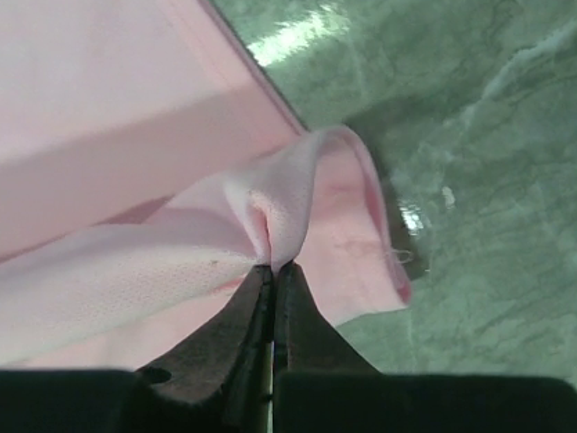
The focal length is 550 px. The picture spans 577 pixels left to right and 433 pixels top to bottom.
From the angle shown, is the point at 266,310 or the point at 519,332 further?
the point at 519,332

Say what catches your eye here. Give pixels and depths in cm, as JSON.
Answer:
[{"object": "pink t-shirt", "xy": [53, 115], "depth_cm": 25.4}]

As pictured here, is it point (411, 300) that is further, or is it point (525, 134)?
point (411, 300)

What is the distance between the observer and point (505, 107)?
0.18 metres

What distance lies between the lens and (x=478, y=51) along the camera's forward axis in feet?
0.60

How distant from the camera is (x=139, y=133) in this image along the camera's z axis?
24.1cm

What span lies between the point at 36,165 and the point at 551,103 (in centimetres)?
23.1

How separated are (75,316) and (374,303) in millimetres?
130

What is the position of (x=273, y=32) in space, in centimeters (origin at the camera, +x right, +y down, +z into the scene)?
(-0.6, -6.9, 20.4)

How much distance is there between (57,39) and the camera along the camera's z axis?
238 mm

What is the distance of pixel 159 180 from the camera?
0.25 metres

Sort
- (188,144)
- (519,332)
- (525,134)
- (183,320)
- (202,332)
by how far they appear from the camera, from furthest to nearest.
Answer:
(183,320)
(188,144)
(519,332)
(525,134)
(202,332)

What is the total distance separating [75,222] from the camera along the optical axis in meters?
0.27

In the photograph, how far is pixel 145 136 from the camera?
0.24 meters

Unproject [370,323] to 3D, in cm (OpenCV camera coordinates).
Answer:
(3.5, 4.6, 23.6)

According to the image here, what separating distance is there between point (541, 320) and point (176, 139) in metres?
0.17

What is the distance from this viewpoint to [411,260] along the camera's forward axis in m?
0.22

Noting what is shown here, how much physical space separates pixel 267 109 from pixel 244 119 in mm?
11
